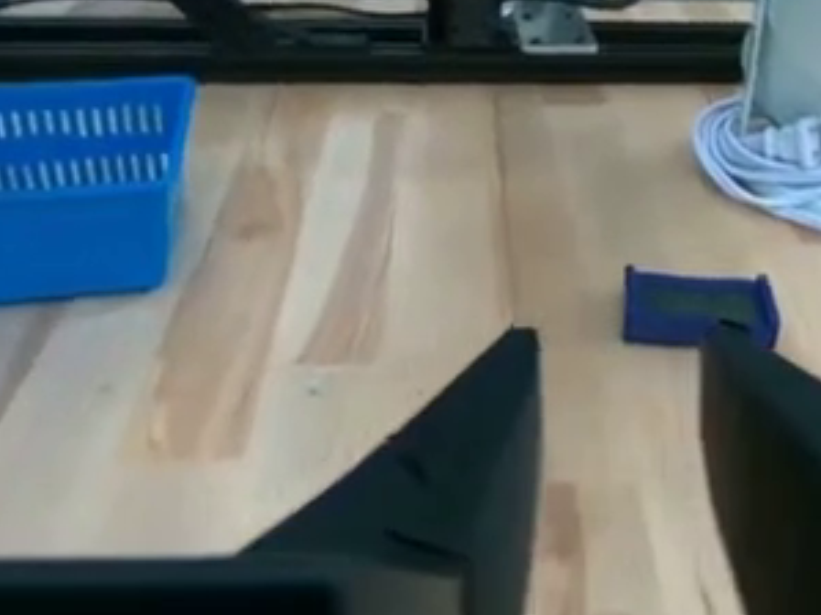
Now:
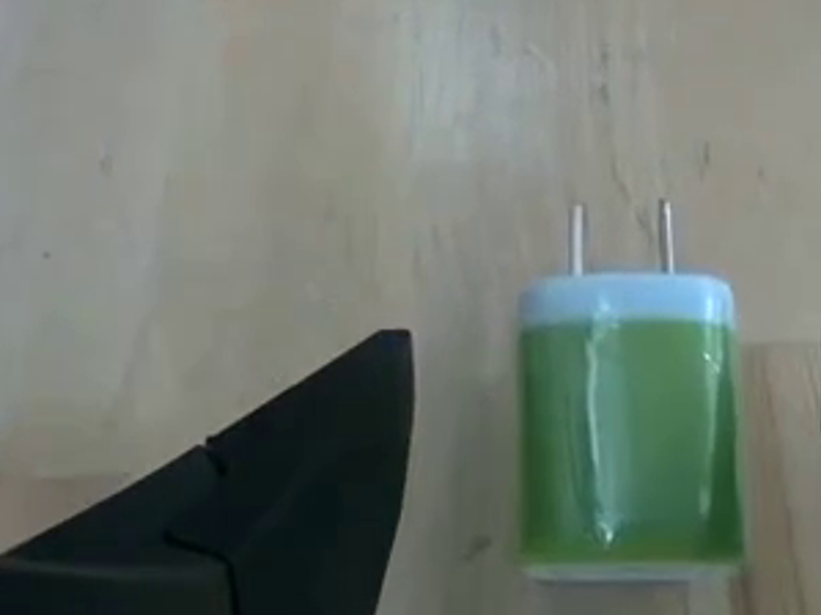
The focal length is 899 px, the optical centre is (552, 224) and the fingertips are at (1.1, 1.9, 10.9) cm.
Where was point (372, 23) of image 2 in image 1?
[210, 482]
